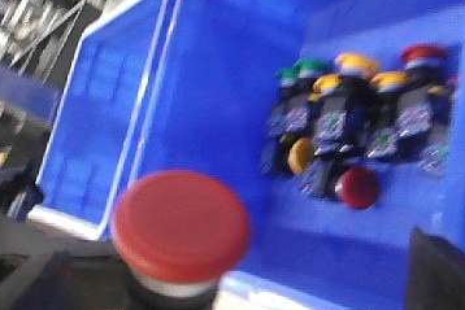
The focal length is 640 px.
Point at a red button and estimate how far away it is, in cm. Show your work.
Pixel: (179, 223)
Edge pixels: (113, 226), (250, 226)
Size in pixels = 250 - 113 = 137 px
Physical size ~ 3.7 cm
Distance from the camera = focal length * physical size / size in pixels = 640 * 3.7 / 137 = 17.3 cm
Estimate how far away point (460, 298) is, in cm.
9.3
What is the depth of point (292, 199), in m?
0.666
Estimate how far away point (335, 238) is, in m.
0.592
